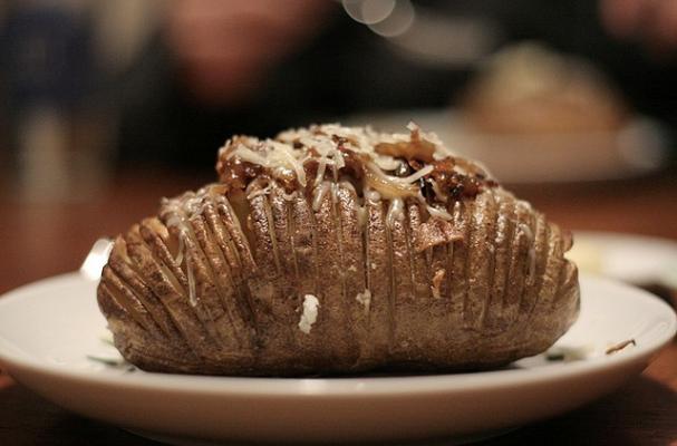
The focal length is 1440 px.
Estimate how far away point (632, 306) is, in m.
0.41
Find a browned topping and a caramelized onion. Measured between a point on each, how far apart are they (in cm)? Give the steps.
Browned topping: pixel (352, 163), depth ≈ 37.3 cm
Caramelized onion: pixel (388, 185), depth ≈ 37.0 cm
Gap in the image plane ≈ 1.1 cm
Depth gap = 37.3 − 37.0 = 0.3 cm
Straight-line distance = √(gap in the image plane² + depth gap²) = √(1.1² + 0.3²) = 1.1 cm
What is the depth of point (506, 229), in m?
0.37
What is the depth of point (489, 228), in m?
0.37
